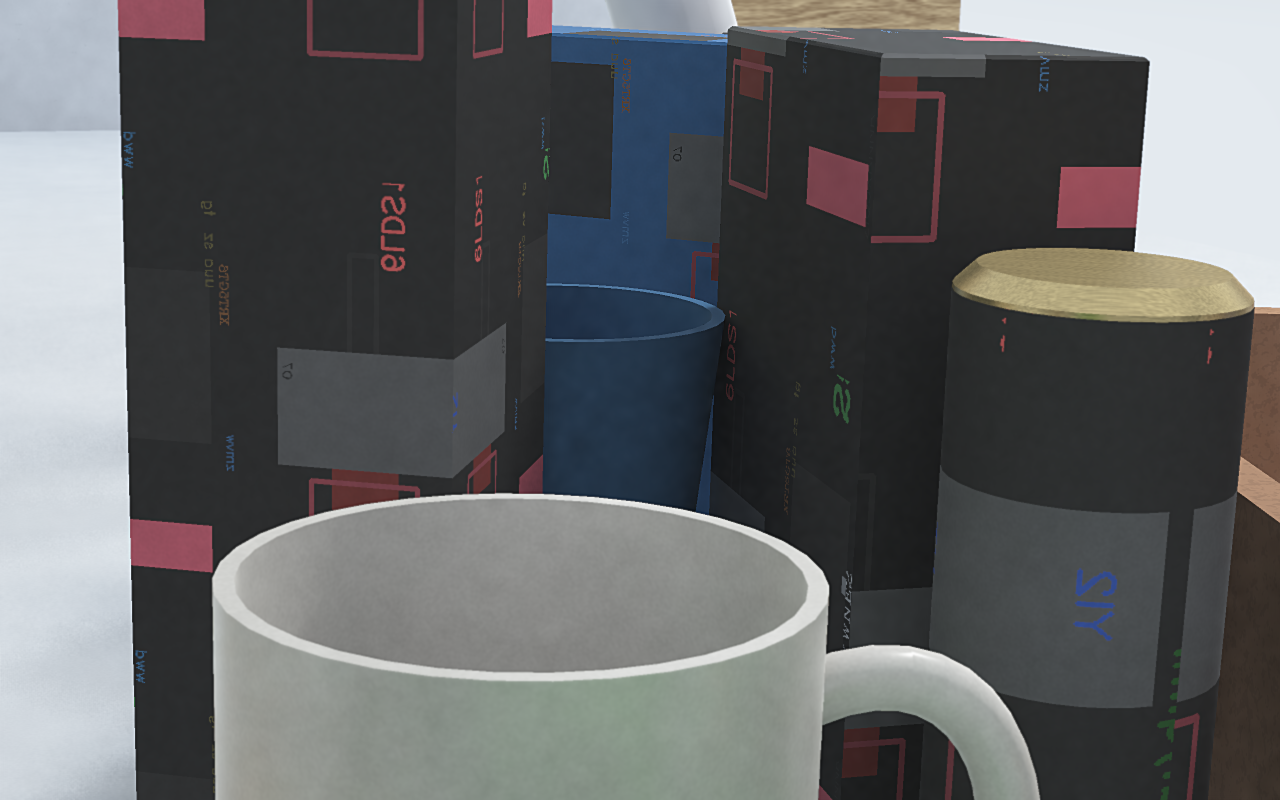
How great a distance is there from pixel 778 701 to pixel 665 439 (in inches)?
7.74

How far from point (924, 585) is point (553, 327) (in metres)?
0.140

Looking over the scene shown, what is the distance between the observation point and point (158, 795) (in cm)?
41.1

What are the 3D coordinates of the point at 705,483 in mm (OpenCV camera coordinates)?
(18, 23, 573)

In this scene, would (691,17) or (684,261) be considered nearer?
(684,261)

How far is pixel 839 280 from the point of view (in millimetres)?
428

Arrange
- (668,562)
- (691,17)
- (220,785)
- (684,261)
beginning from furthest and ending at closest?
(691,17) → (684,261) → (668,562) → (220,785)

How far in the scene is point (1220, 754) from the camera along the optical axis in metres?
0.469

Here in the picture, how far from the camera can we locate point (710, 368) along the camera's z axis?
0.487 meters

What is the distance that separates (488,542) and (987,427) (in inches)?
3.54

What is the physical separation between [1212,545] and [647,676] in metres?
0.143

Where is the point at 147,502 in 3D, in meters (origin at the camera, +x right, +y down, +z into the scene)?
(-0.092, 0.019, 0.398)

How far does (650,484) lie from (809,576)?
6.69 inches

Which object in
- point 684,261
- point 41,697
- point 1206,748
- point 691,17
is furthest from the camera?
point 691,17

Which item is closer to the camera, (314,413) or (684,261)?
(314,413)

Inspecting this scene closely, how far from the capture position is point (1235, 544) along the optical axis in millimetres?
462

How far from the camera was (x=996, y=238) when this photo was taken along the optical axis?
1.371 feet

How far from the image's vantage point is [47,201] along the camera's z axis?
139.9 cm

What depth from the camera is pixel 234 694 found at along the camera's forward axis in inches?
11.31

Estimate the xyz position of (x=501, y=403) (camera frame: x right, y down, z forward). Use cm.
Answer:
(-2.7, 0.1, 41.8)

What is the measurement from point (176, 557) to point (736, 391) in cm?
15.0

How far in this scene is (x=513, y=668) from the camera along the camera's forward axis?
1.161 ft
